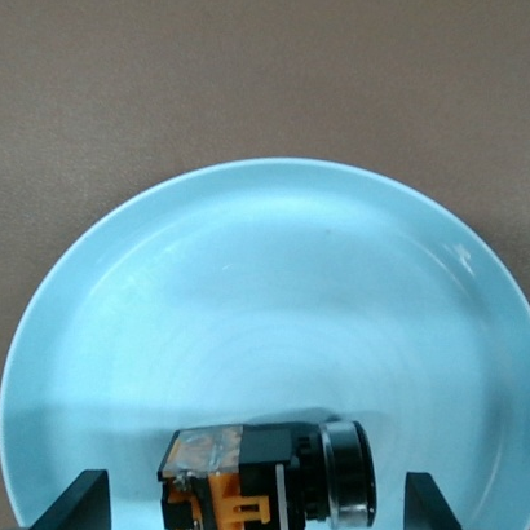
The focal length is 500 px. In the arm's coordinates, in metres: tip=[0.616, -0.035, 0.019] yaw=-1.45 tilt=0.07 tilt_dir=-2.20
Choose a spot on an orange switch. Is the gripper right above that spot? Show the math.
Orange switch: pixel (265, 485)
Where the gripper would land: (257, 500)
Gap right in the picture ≈ 0.002 m
Gap up in the picture ≈ 0.011 m
Picture right, in the arm's axes = (cos(yaw), sin(yaw)) = (cos(-1.45), sin(-1.45)) = (0.121, -0.993)
Picture up, in the arm's axes = (-sin(yaw), cos(yaw)) = (0.993, 0.121)
Move = gap right · picture right + gap up · picture up = 0.002 · (0.121, -0.993) + 0.011 · (0.993, 0.121) = (0.011, -0.001) m
New position = tip + move = (0.616, -0.035) + (0.011, -0.001) = (0.627, -0.036) m
Distance to move = √(0.011² + (-0.001)²) = 0.011 m
Lined up (within 0.02 m)? 0.011 < 0.02, so yes
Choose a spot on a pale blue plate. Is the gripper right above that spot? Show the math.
Pale blue plate: pixel (259, 254)
Where the gripper would land: (257, 500)
Gap right in the picture ≈ 0.003 m
Gap up in the picture ≈ 0.080 m
Picture right, in the arm's axes = (cos(yaw), sin(yaw)) = (cos(-1.45), sin(-1.45)) = (0.121, -0.993)
Picture up, in the arm's axes = (-sin(yaw), cos(yaw)) = (0.993, 0.121)
Move = gap right · picture right + gap up · picture up = 0.003 · (0.121, -0.993) + 0.080 · (0.993, 0.121) = (0.080, 0.007) m
New position = tip + move = (0.616, -0.035) + (0.080, 0.007) = (0.696, -0.028) m
Distance to move = √(0.080² + 0.007²) = 0.080 m
Lined up (within 0.02 m)? 0.080 ≥ 0.02, so no
